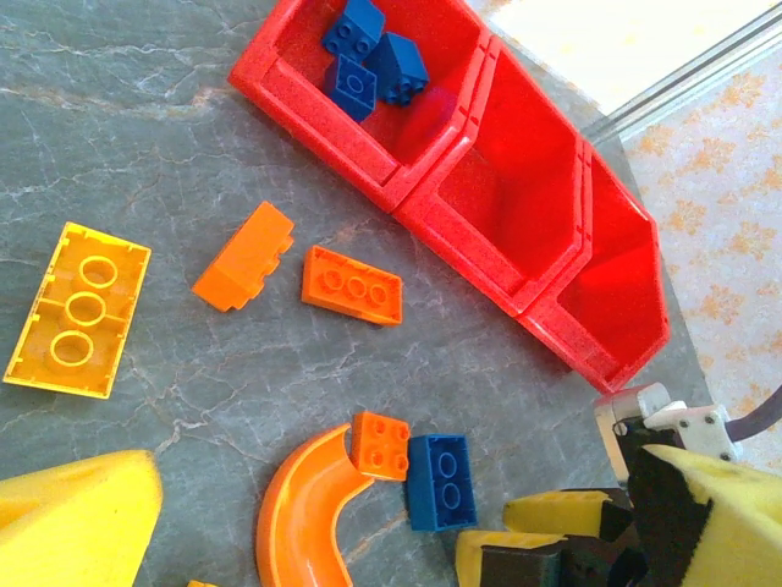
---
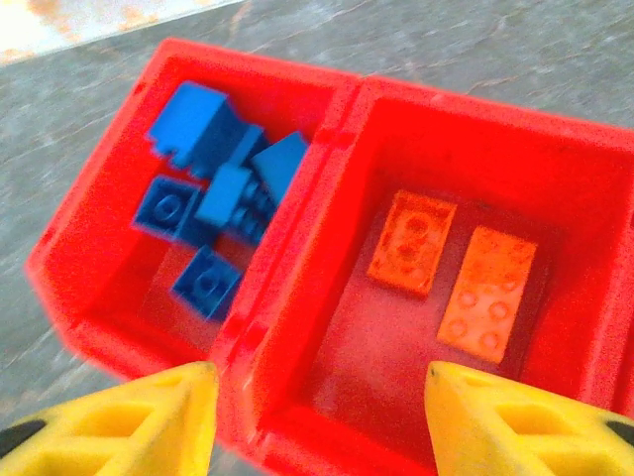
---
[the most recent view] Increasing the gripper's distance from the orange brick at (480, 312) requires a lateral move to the left.
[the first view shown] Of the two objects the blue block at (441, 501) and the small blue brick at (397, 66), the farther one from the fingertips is the small blue brick.
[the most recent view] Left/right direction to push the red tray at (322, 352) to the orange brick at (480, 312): right.
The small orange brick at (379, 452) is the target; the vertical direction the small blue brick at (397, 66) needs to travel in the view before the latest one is down.
